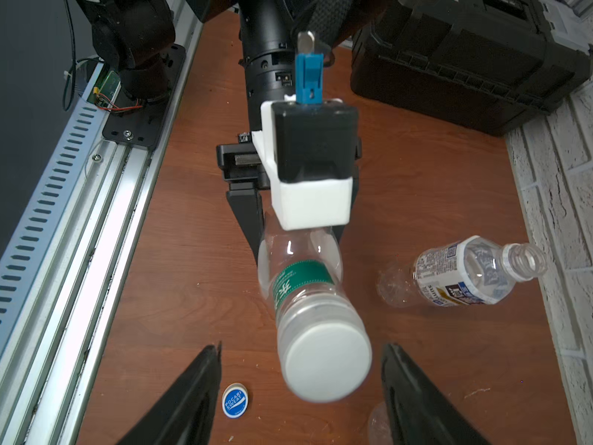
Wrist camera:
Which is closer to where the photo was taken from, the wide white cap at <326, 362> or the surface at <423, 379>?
Of the wide white cap at <326, 362> and the surface at <423, 379>, the shallower in depth is the surface at <423, 379>.
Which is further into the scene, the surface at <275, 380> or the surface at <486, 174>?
Looking at the surface at <275, 380> and the surface at <486, 174>, the one further back is the surface at <486, 174>.
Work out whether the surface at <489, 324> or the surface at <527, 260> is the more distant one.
Of the pair the surface at <489, 324> and the surface at <527, 260>, the one farther out is the surface at <489, 324>.
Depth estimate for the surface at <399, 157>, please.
The z-distance from the camera to the surface at <399, 157> is 484 millimetres.
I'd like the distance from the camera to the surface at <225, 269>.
The surface at <225, 269> sits 351 millimetres from the camera.
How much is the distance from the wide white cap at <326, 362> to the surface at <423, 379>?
Between the wide white cap at <326, 362> and the surface at <423, 379>, the distance is 38 millimetres.
